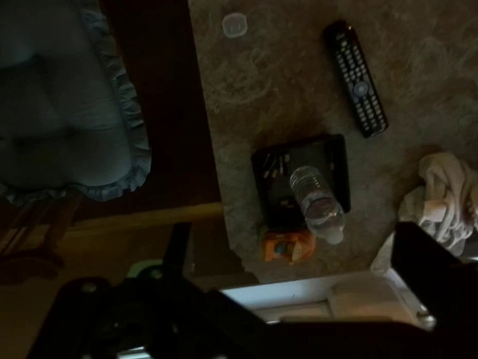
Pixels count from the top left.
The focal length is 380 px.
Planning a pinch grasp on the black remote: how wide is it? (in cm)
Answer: 4.9 centimeters
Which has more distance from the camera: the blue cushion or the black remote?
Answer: the blue cushion
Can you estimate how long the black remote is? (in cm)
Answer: 21.1 centimeters
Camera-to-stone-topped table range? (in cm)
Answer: 66.2 centimeters
